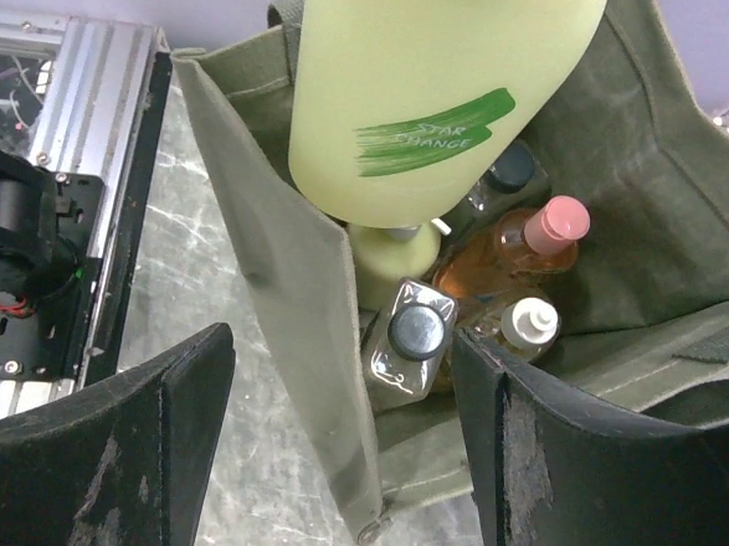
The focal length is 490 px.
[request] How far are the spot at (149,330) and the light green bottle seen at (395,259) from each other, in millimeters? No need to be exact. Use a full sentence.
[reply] The light green bottle seen at (395,259) lies at a distance from the spot at (149,330) of about 243 mm.
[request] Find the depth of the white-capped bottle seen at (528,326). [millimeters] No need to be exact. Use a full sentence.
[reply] From the viewpoint of this photo, the white-capped bottle seen at (528,326) is 304 mm away.
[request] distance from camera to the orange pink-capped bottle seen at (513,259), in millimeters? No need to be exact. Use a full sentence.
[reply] From the lens, the orange pink-capped bottle seen at (513,259) is about 344 mm away.
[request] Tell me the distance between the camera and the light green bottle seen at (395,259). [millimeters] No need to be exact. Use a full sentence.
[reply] Seen from the camera, the light green bottle seen at (395,259) lies at a depth of 375 mm.
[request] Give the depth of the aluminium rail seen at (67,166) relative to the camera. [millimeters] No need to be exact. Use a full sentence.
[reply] The estimated depth of the aluminium rail seen at (67,166) from the camera is 482 mm.
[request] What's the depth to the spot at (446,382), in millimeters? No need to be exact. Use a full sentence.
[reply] Measured from the camera, the spot at (446,382) is 377 mm away.
